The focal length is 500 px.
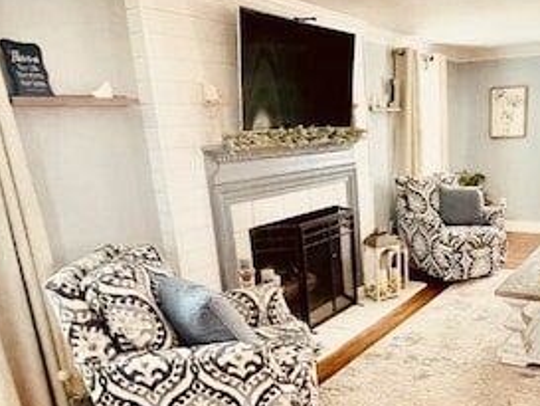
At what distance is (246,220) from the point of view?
3.45 metres

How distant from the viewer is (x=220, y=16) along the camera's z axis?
335 cm

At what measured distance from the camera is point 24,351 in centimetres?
255

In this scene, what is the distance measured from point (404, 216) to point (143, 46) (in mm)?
2692

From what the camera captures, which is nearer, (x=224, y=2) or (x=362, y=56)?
(x=224, y=2)

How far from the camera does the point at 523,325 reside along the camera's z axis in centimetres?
267

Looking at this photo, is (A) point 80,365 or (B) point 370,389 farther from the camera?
(B) point 370,389

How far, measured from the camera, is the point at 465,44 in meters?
5.68

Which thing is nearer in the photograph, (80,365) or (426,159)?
(80,365)

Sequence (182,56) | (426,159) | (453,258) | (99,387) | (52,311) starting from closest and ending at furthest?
(99,387)
(52,311)
(182,56)
(453,258)
(426,159)

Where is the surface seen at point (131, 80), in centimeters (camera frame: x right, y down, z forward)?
(-66, -63, 308)

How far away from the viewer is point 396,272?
4.23m

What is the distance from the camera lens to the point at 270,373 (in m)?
2.10

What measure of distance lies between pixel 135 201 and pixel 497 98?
4725 mm

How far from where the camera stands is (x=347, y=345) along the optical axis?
3.32 m

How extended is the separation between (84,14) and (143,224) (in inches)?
42.1

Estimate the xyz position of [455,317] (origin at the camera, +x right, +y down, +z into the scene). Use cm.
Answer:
(139, 86, 347)

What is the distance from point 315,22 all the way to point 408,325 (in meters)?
2.32

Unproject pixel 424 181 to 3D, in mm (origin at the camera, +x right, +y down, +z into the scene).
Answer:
(1521, -217, 4732)

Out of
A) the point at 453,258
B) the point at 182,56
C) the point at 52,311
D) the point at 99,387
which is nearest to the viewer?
the point at 99,387

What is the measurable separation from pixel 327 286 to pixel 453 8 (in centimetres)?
237

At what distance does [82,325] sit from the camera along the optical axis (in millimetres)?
2246

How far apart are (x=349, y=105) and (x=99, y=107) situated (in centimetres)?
179
